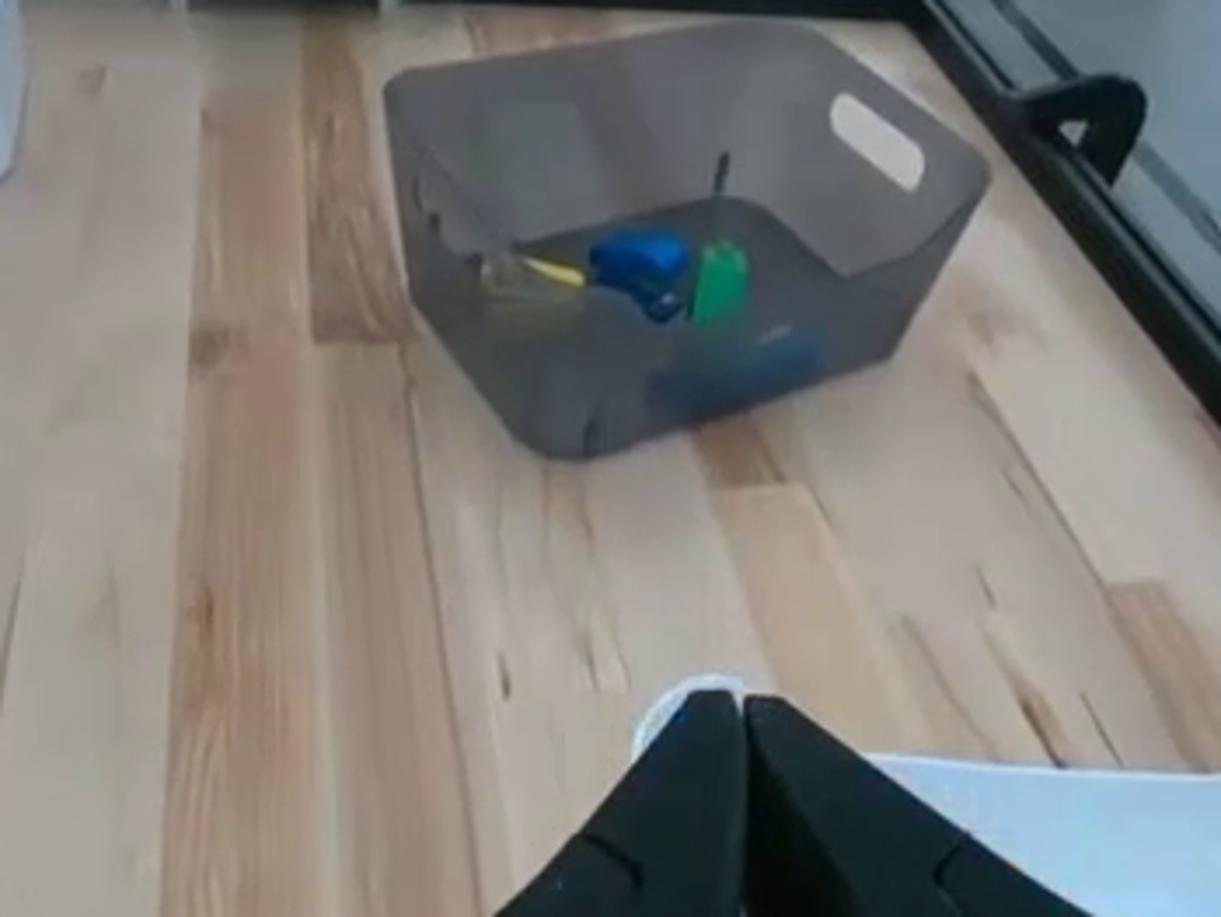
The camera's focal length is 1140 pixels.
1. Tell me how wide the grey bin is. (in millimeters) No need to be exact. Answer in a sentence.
It measures about 215 millimetres.
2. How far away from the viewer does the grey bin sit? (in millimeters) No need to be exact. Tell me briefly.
About 461 millimetres.
